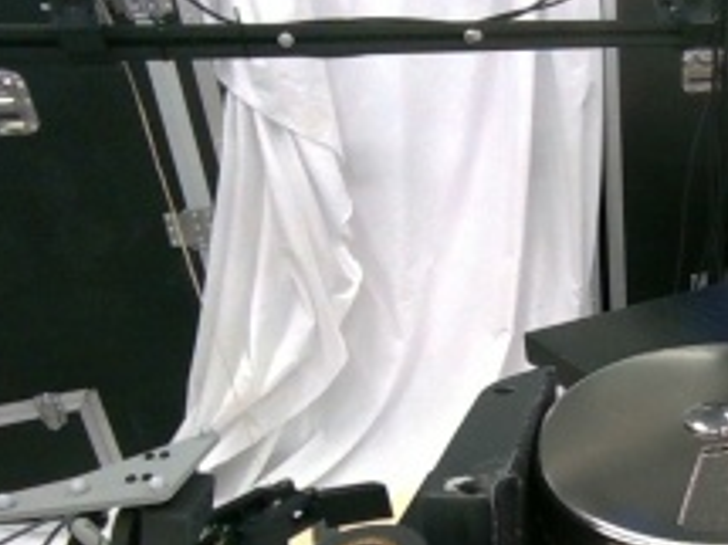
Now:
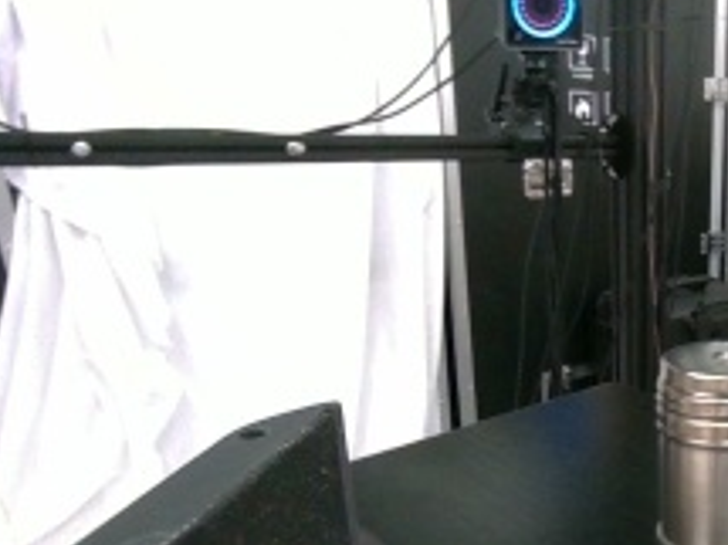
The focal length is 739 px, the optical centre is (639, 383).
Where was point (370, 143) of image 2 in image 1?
[541, 30]
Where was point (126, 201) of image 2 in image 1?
[315, 97]
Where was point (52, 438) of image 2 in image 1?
[258, 317]
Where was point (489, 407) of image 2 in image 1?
[638, 307]
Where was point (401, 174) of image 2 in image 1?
[561, 65]
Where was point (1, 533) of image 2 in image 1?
[223, 399]
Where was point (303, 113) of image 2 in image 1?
[477, 3]
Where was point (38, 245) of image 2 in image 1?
[244, 139]
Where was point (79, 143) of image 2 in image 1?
[284, 35]
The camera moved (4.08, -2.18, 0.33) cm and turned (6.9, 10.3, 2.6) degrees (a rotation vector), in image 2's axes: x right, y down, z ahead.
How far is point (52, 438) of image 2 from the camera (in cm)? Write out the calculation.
In image 1: (258, 317)
Lens distortion: too large to triangulate
Depth ≈ 142.2 cm
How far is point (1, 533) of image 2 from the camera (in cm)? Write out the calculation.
In image 1: (223, 399)
Lens distortion: too large to triangulate
Depth ≈ 141.1 cm
